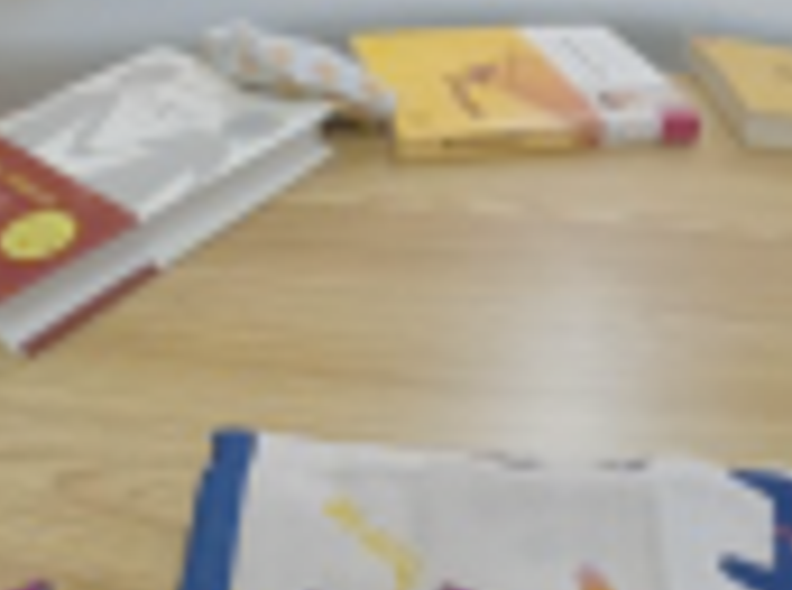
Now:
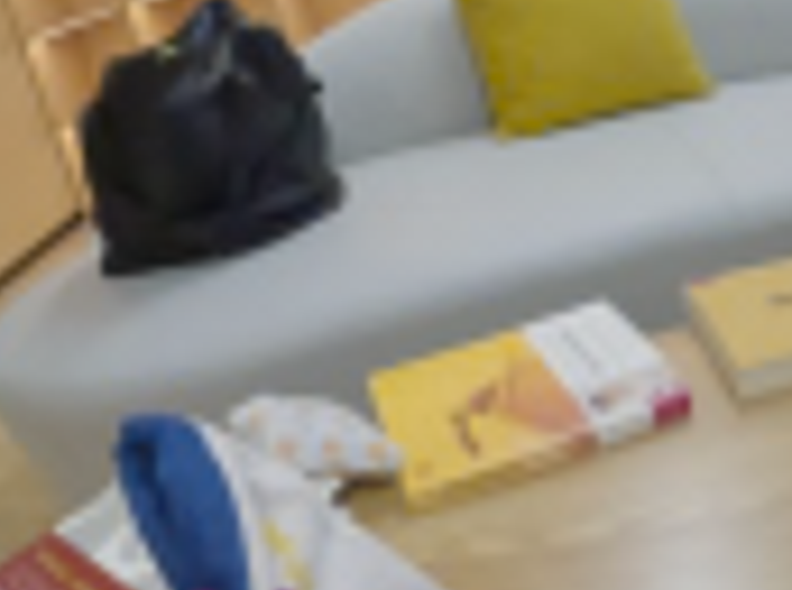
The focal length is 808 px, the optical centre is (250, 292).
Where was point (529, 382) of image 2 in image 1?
[530, 70]
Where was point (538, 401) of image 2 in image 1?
[541, 86]
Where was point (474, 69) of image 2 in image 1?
out of view
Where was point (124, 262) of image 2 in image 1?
out of view
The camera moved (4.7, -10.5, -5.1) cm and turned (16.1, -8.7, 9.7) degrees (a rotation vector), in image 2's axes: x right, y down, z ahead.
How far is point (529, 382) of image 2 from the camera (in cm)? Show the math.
Match in image 1: (530, 70)
Lens distortion: too large to triangulate
Depth by eye ~ 54.0 cm
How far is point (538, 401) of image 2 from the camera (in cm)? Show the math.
Match in image 1: (541, 86)
Lens distortion: too large to triangulate
Depth by eye ~ 51.7 cm
